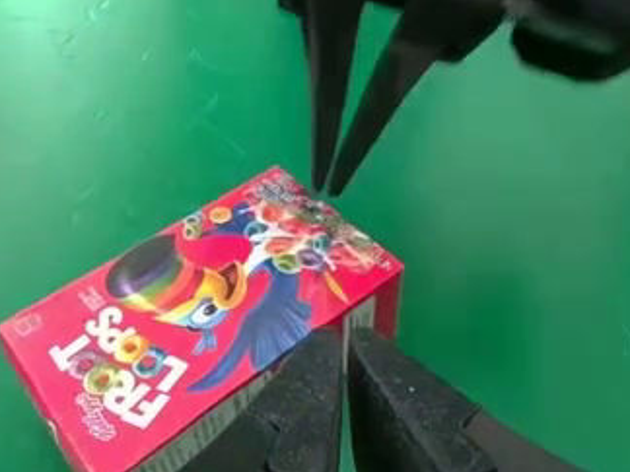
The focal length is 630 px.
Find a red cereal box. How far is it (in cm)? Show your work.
Pixel: (144, 352)
Edges: (49, 421), (367, 237)
Size in pixels = √((367 − 49)² + (421 − 237)²) = 367 px
True size ≈ 11.9 cm
Distance = focal length × true size / size in pixels = 630 × 11.9 / 367 = 20.4 cm
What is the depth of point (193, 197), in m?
0.311
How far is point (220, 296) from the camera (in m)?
0.210
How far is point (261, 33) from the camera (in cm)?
41.7
